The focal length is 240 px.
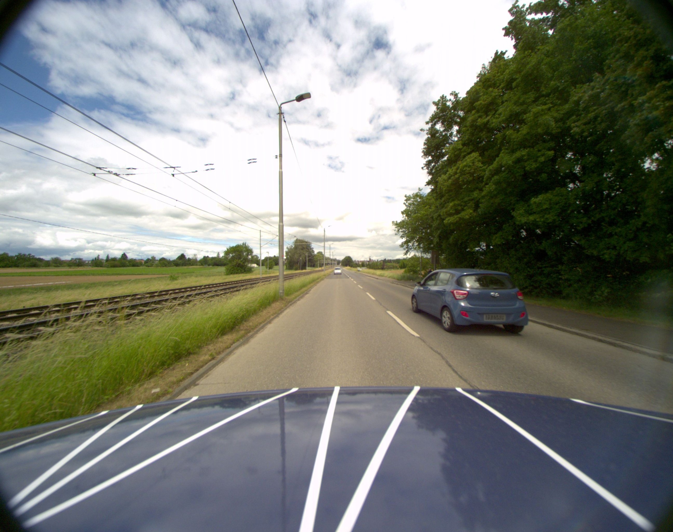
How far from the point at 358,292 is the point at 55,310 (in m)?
14.2

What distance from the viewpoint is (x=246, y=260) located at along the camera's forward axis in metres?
62.2

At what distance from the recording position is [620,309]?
8.71m

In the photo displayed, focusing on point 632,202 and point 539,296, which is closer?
point 539,296

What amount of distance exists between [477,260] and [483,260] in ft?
9.69

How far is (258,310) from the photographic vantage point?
784cm

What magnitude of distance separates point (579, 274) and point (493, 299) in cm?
891

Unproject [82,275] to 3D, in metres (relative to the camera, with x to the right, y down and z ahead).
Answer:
(-75.26, 2.11, 69.61)

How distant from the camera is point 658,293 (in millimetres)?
8297

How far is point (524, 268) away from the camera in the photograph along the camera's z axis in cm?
1187

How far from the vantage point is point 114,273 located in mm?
76967

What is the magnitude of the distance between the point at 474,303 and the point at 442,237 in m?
13.9

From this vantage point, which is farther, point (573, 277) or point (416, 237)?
point (416, 237)

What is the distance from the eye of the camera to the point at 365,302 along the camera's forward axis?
436 inches

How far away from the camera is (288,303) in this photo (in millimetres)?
10340

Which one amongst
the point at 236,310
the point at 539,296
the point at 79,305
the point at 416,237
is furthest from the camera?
the point at 416,237

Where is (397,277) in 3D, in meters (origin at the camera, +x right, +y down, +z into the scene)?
(7.88, 1.18, 31.14)

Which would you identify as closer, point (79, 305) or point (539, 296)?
point (539, 296)

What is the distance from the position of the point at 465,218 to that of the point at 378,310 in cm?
651

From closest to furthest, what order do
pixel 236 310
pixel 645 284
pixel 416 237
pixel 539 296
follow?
1. pixel 539 296
2. pixel 236 310
3. pixel 645 284
4. pixel 416 237

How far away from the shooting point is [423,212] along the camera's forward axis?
21.2 metres

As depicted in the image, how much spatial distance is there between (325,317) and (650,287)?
10.0 meters

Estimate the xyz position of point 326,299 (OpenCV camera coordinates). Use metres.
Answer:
(-0.58, 1.64, 12.40)
